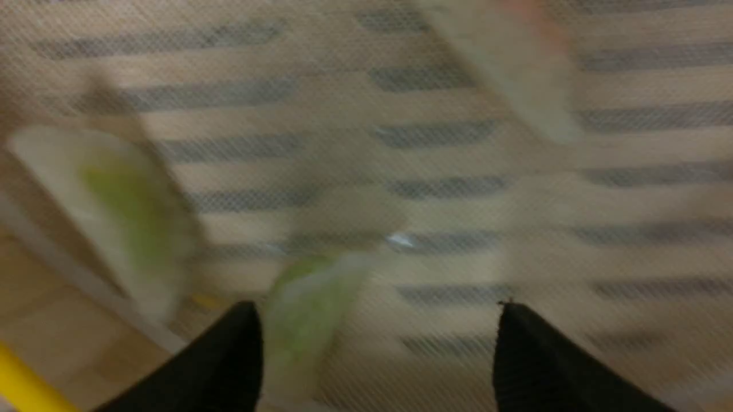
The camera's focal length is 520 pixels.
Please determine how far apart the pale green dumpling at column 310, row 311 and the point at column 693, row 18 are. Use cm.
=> About 11.1 centimeters apart.
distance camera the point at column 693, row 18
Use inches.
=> Close to 4.5 inches.
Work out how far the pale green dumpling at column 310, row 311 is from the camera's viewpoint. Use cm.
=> That's 13.0 centimeters.
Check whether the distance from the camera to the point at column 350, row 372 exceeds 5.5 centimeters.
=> yes
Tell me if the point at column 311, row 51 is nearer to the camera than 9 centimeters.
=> no
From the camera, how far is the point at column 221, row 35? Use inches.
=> The depth is 4.7 inches.
